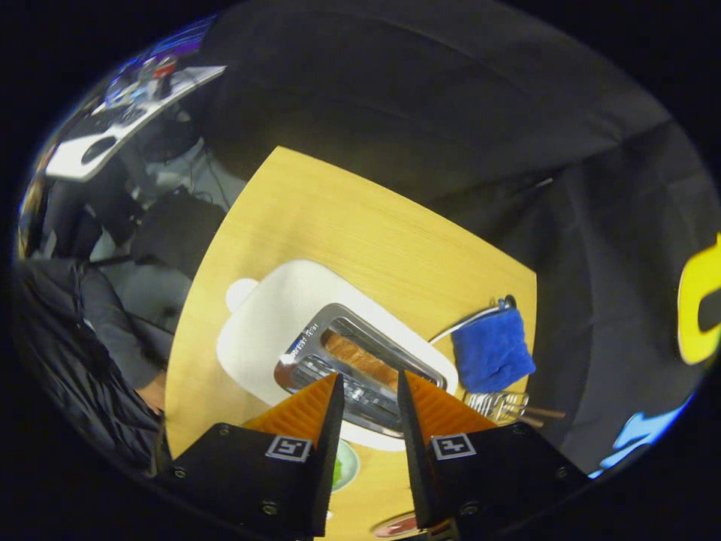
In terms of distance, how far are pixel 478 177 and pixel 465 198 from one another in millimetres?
101

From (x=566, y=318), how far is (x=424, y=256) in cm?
46.2

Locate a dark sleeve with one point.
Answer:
(106, 330)

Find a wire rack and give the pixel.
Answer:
(500, 402)

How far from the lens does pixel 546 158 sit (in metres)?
0.429

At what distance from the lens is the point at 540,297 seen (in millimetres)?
576

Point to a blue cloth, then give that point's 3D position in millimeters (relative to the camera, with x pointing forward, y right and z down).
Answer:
[493,352], at (385, 245, 171)

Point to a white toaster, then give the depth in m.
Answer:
(272, 316), 0.165 m

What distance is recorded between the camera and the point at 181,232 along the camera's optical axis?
2.022 ft

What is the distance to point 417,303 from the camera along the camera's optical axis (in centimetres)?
42.8

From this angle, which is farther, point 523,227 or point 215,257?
point 523,227

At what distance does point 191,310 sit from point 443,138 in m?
0.663

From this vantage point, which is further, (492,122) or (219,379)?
(492,122)

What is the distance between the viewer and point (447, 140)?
1.662 feet

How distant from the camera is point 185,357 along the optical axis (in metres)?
0.266

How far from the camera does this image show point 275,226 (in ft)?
1.191

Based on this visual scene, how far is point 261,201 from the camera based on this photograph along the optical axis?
1.189 feet

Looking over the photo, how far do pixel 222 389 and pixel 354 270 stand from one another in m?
0.297

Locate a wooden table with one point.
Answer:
[346, 225]

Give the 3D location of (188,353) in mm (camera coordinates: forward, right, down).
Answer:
(269, -247, 131)

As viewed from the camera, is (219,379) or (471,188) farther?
(471,188)

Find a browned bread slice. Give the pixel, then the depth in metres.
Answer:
(361, 359), 0.183 metres

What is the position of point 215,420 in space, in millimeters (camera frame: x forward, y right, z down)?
(251, -220, 250)
